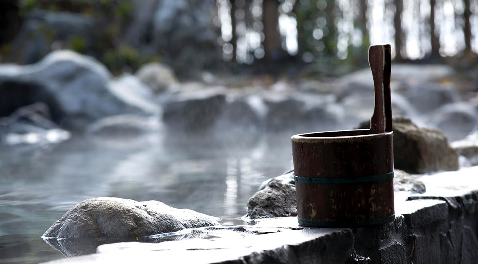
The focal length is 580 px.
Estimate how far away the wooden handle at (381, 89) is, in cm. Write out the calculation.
Edges: (379, 44), (381, 133)
True span ~ 34.9 cm
Span in the image = sqrt((381 - 379)**2 + (133 - 44)**2) = 89 px
Depth = focal length * true span / span in the image = 580 * 34.9 / 89 = 227.4 cm
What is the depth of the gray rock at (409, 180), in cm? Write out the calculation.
Edges: (393, 186), (425, 186)
True span ~ 16.0 cm
Span in the image = 425 - 393 = 32 px
Depth = focal length * true span / span in the image = 580 * 16.0 / 32 = 290.0 cm
